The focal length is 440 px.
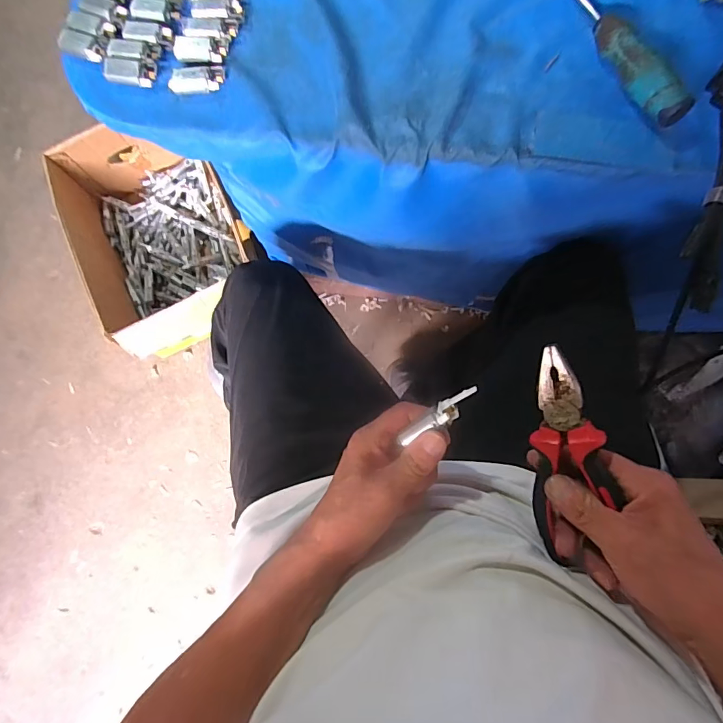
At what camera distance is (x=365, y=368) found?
52.7 cm

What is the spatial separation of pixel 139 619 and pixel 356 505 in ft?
2.892

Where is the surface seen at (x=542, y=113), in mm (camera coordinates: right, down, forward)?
(153, -210, 376)

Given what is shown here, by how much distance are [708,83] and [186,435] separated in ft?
3.244

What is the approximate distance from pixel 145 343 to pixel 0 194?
657mm

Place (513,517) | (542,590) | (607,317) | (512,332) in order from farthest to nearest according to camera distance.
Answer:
1. (512,332)
2. (607,317)
3. (513,517)
4. (542,590)

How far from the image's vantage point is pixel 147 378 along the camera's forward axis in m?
1.006

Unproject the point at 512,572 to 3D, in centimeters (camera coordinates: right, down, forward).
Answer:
(10.0, 13.9, 29.3)

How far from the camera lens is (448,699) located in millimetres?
229

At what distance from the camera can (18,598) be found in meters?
0.928

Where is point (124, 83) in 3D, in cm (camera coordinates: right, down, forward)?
(-21.0, -24.5, 39.2)

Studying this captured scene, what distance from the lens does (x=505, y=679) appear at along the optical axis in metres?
0.235

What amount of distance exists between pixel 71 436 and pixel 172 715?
2.983 ft

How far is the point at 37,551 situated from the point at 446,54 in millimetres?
1165

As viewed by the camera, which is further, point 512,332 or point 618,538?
point 512,332

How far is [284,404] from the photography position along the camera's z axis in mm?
455

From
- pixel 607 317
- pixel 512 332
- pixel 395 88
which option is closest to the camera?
pixel 395 88

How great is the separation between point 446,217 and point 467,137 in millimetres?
124

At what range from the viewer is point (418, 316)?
1000 mm

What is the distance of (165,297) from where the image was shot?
3.258 feet

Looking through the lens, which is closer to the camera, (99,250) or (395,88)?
(395,88)

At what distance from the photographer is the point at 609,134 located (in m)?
0.368

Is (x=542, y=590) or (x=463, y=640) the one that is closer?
(x=463, y=640)
